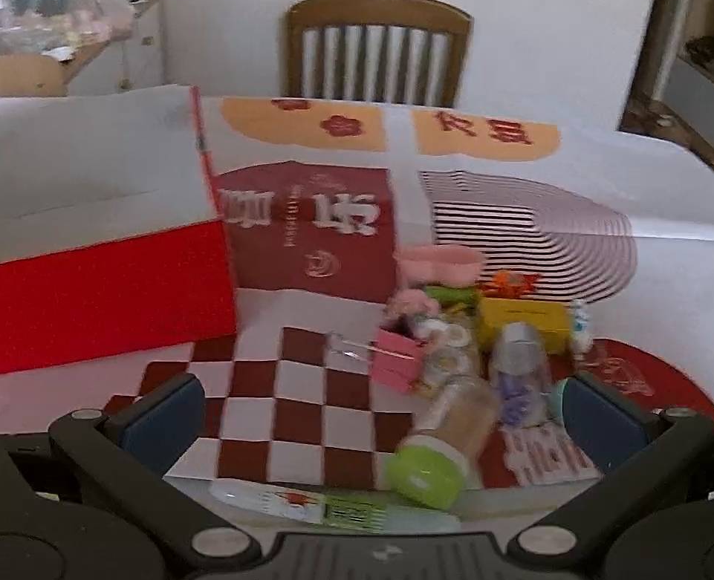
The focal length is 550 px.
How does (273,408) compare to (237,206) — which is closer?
(273,408)

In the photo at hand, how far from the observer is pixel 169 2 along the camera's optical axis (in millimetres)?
1163

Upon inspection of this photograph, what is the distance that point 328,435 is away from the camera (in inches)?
13.49

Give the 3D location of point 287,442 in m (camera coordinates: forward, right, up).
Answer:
(0.334, -0.043, -0.094)

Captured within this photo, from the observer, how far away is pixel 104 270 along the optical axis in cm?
31.4

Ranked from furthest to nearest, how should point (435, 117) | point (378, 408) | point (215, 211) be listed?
point (435, 117) > point (378, 408) > point (215, 211)

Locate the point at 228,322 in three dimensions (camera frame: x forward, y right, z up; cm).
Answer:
(38.9, -9.1, -2.4)

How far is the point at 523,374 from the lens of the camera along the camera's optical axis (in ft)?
1.215

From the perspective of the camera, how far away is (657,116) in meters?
2.588

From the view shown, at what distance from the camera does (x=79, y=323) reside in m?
0.339

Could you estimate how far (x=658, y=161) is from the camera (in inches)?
27.10

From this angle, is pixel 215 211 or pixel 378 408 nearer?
pixel 215 211

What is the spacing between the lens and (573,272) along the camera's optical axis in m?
0.490

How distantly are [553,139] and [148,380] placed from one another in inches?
23.40

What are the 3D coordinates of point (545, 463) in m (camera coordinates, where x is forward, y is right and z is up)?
(0.340, 0.122, -0.116)

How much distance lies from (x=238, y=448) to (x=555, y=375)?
0.759ft

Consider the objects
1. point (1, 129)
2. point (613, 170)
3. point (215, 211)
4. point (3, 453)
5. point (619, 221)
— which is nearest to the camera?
point (3, 453)

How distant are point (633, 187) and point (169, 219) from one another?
1.760ft

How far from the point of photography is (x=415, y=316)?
396 mm

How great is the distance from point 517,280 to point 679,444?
361 mm

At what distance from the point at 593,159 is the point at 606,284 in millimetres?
267

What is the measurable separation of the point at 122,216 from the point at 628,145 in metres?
0.670

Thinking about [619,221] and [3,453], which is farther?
[619,221]
